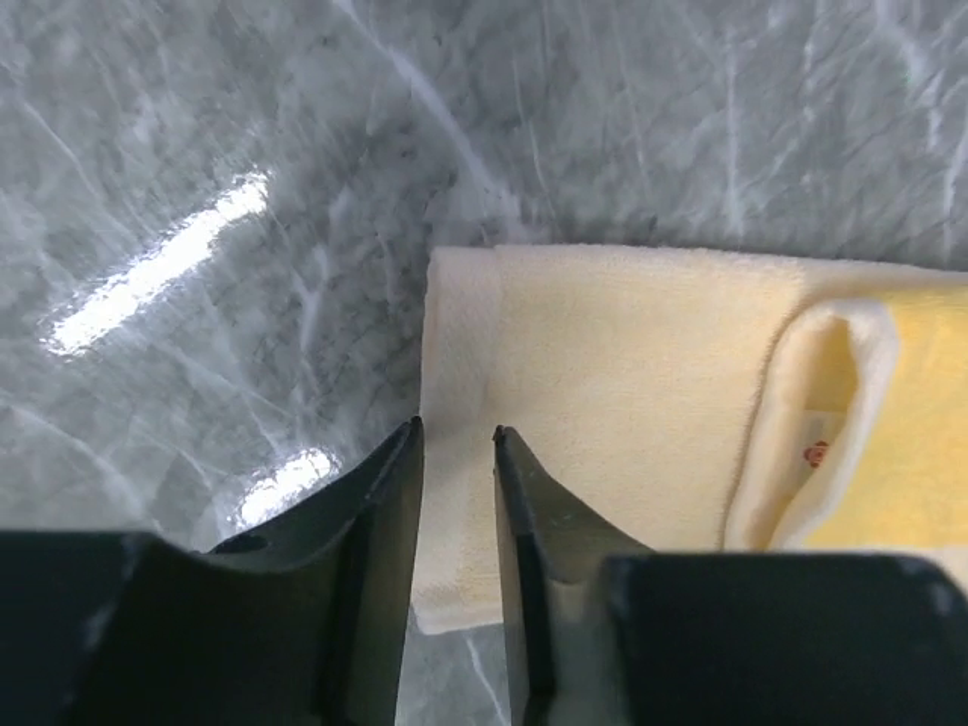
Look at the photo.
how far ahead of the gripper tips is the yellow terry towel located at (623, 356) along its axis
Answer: approximately 28mm
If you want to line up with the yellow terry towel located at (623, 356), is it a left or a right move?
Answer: right
